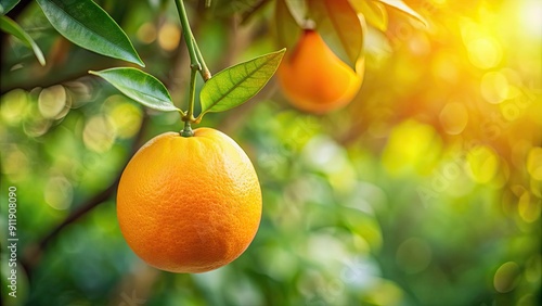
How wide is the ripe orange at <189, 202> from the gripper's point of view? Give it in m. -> 0.076 m
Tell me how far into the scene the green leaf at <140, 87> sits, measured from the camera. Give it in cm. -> 57.1 cm
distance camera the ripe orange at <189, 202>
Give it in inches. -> 22.7 in
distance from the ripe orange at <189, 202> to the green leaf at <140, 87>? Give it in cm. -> 6.4 cm
